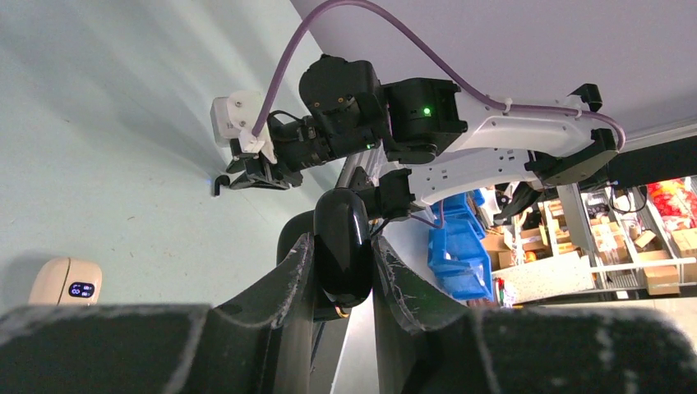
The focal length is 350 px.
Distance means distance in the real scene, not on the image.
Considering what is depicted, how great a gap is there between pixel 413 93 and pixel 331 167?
366mm

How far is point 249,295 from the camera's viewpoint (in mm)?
84

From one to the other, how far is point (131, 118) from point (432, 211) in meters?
0.833

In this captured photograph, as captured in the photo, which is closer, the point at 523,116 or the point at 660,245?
the point at 523,116

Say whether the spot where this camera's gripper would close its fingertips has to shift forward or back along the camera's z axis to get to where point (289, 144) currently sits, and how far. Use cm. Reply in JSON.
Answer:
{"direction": "forward", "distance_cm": 24.5}

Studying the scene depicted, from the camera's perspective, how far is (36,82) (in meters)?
0.322

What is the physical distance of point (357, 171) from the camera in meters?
0.764

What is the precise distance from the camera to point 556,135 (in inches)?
16.04

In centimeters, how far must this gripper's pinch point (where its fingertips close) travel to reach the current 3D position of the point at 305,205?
46.1

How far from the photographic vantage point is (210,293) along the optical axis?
41.8cm

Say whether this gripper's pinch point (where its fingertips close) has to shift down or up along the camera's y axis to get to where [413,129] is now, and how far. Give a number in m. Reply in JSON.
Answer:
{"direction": "up", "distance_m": 0.087}

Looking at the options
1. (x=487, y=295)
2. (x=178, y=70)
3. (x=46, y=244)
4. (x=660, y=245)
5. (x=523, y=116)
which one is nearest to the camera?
(x=46, y=244)

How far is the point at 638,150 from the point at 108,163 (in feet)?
3.420

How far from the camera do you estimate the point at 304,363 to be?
91 mm

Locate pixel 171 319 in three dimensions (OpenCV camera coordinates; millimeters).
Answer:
(-17, 12, 33)

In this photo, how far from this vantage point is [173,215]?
15.85 inches

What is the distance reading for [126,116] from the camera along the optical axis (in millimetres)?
384

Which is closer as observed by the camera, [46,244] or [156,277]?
[46,244]

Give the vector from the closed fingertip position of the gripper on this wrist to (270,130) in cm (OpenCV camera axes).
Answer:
(-8.8, -9.3, 24.5)

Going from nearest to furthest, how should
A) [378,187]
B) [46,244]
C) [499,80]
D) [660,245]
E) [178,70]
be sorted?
[46,244] < [178,70] < [378,187] < [499,80] < [660,245]

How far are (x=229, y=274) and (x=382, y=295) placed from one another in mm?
387

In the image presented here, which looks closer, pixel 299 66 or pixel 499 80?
pixel 299 66

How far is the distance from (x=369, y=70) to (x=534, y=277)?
3.916 metres

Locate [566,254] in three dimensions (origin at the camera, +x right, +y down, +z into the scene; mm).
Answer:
(2156, 567, 3511)

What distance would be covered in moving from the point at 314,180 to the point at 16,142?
16.01 inches

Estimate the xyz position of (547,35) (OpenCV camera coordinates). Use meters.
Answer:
(0.388, -0.320, 0.691)

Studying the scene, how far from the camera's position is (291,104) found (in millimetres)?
638
